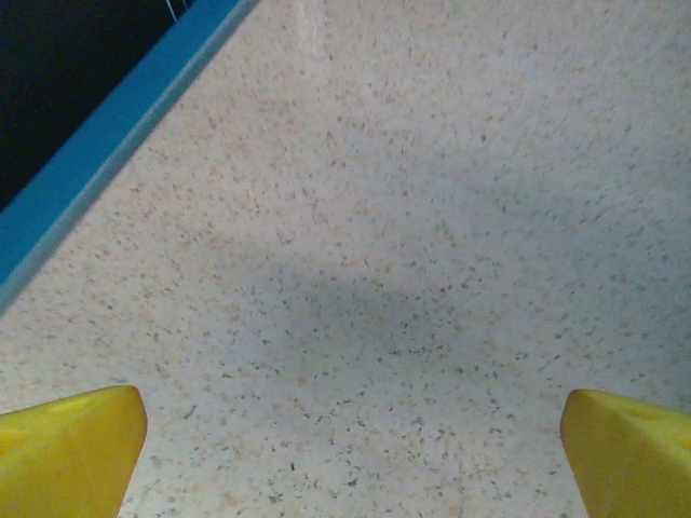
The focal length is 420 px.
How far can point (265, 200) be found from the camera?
0.869 feet

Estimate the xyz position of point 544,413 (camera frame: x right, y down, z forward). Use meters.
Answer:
(0.094, 0.074, 0.198)

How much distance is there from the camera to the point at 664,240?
0.774 feet

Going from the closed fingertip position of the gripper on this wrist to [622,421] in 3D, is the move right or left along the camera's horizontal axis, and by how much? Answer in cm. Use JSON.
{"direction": "right", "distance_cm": 4.8}

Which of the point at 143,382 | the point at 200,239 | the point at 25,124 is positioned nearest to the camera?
the point at 143,382

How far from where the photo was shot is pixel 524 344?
21.3cm

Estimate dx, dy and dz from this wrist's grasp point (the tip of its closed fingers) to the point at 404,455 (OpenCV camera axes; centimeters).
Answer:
(2.6, 5.7, 9.9)

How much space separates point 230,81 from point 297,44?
6.3 cm

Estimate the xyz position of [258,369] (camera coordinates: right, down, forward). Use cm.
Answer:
(-4.5, 5.7, 21.5)

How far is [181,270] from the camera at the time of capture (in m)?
0.24

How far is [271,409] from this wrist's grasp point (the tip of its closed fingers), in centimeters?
12.5

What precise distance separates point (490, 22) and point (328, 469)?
34.4cm

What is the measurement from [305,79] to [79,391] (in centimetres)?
25.1

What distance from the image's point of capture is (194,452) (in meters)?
0.20

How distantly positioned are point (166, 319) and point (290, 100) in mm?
176

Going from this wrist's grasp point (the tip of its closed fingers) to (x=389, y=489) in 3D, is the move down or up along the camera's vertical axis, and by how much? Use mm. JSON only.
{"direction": "down", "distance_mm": 69}

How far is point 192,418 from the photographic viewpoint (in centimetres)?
20.6

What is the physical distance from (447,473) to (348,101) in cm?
24.2

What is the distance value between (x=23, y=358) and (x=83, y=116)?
189 millimetres

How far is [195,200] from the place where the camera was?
268 mm

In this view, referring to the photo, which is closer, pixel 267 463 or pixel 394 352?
pixel 267 463

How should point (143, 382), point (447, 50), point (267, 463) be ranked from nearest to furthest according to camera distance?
point (267, 463) < point (143, 382) < point (447, 50)

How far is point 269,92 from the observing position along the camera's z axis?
0.31 metres

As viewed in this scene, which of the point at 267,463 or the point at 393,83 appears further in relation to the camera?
the point at 393,83

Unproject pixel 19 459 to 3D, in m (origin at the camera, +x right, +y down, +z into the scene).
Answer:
(-0.049, 0.030, 0.062)

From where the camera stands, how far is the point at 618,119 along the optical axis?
279 millimetres
